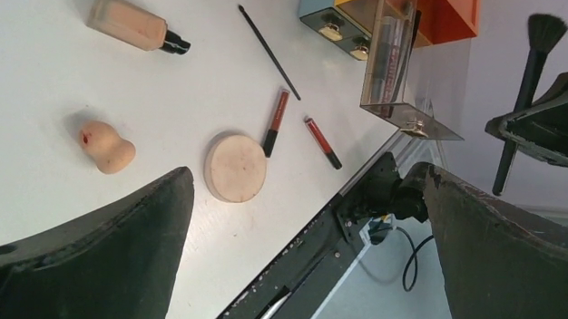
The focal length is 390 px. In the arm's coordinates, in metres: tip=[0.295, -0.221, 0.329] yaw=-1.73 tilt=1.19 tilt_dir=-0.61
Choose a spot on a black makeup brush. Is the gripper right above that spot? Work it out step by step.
Black makeup brush: at (546, 26)
Spot straight below the gripper: (67, 173)
Gap right in the picture ≈ 0.314 m
Gap up in the picture ≈ 0.139 m
Picture right, in the arm's axes = (cos(yaw), sin(yaw)) = (cos(-1.73), sin(-1.73)) = (-0.159, -0.987)
Picture up, in the arm's axes = (-sin(yaw), cos(yaw)) = (0.987, -0.159)
Move = gap right × picture right + gap up × picture up = 0.314 × (-0.159, -0.987) + 0.139 × (0.987, -0.159) = (0.087, -0.332) m
Target = tip + move = (0.295, -0.221) + (0.087, -0.332) = (0.382, -0.553) m
Length of the move = √(0.087² + (-0.332)²) = 0.343 m
Lined up (within 0.02 m)? 0.343 ≥ 0.02, so no
